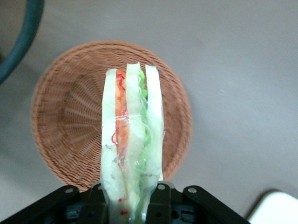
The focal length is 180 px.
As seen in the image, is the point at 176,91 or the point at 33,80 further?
the point at 33,80

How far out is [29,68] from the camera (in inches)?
14.64

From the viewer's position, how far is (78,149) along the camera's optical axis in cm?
37.6

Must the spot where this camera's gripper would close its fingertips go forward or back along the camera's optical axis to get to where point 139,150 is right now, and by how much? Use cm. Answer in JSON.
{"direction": "back", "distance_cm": 3.7}

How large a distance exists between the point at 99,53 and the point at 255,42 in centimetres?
28.9

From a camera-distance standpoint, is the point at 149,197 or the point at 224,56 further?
the point at 224,56

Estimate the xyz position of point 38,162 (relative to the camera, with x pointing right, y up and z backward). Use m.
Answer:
(-0.250, -0.107, -0.403)

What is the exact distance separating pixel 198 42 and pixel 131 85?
25.2cm

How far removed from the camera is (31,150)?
400 millimetres

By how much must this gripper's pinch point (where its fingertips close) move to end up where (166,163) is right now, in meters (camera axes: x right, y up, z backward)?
(0.042, -0.039, -0.171)

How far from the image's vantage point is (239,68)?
347mm

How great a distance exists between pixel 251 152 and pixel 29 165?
0.484m

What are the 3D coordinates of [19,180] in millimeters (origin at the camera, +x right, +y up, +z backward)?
(-301, -152, -413)

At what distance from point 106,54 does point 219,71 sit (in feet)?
0.702

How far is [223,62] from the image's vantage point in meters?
0.347

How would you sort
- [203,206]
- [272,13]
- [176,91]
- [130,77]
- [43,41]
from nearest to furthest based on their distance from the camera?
[203,206], [130,77], [176,91], [272,13], [43,41]

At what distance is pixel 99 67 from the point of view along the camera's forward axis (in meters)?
0.349

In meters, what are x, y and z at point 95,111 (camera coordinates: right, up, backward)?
(-0.109, 0.006, -0.361)

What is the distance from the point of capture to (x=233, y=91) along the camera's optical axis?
1.162ft

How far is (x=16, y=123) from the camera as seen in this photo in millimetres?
392

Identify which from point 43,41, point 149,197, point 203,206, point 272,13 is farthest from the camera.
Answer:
point 43,41

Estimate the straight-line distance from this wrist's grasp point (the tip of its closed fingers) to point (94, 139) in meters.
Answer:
0.230

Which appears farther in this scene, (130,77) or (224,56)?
(224,56)

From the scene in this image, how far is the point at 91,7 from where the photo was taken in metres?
0.347

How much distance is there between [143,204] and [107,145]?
0.151 ft

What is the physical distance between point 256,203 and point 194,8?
1.374 feet

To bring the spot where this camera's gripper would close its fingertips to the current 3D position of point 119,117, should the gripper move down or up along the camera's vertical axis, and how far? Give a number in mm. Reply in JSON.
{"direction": "up", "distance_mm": 50}
